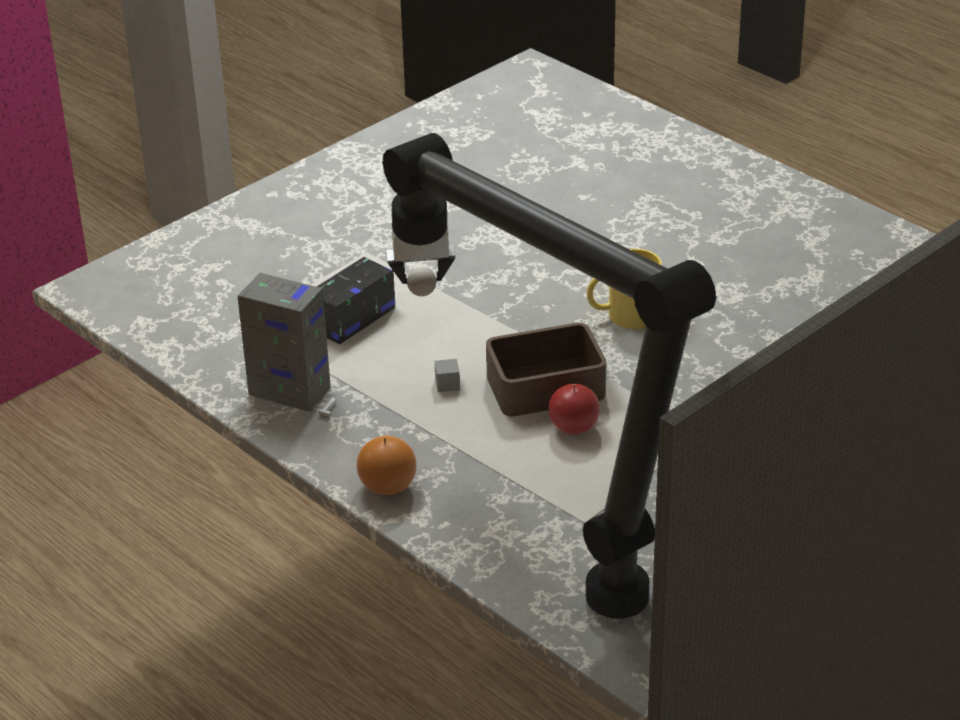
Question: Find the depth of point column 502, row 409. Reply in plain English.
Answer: 2.88 metres from the camera.

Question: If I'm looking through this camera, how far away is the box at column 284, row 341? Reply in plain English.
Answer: Looks like 2.84 metres.

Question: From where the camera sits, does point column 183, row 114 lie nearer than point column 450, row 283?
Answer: no

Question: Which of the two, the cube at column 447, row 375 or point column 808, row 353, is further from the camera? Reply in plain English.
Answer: The cube at column 447, row 375 is farther.

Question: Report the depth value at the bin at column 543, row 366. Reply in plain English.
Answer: About 2.96 metres.

